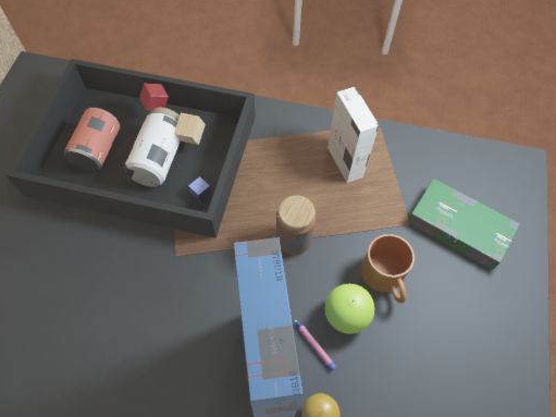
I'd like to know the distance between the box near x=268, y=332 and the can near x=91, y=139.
60 centimeters
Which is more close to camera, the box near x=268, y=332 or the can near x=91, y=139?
the box
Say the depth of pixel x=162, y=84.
106 centimeters
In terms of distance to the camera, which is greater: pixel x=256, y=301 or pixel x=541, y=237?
pixel x=541, y=237
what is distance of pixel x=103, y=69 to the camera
106 centimeters
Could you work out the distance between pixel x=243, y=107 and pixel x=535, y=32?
177 centimeters
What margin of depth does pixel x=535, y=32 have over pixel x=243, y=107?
118 centimeters
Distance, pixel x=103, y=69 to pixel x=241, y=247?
64 centimeters
